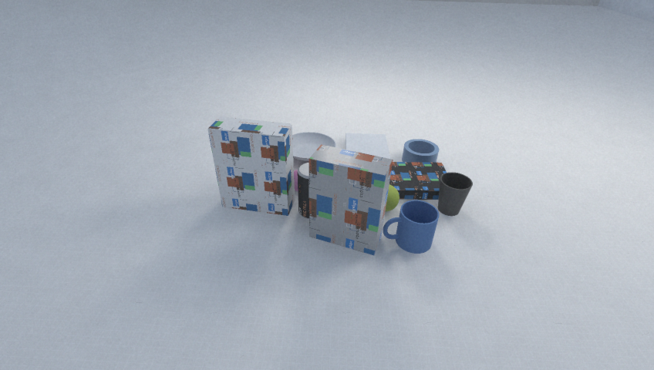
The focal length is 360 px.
Quick one: depth of the box @ (348, 197) in inches? Answer in a sentence. Answer: The distance from the camera to the box @ (348, 197) is 27in.
Camera-wise, the bowl @ (309, 144) or the spot at pixel (347, 109), which is closer? Answer in a sentence. Answer: Between the bowl @ (309, 144) and the spot at pixel (347, 109), the lens is nearest to the bowl @ (309, 144).
What's the z-distance of the cup @ (453, 196) from the camera in inches? Answer in a sentence. Answer: The range from the camera to the cup @ (453, 196) is 32in.
Can you estimate how far the spot at pixel (599, 102) is from the bowl @ (309, 144) in inches? Answer in a sentence. Answer: The actual distance between the bowl @ (309, 144) and the spot at pixel (599, 102) is close to 50in.
Let me check the distance from the cup @ (453, 196) to the box @ (348, 197). Measure in inches. Answer in a sentence. Answer: The estimated distance from the box @ (348, 197) to the cup @ (453, 196) is 11in.
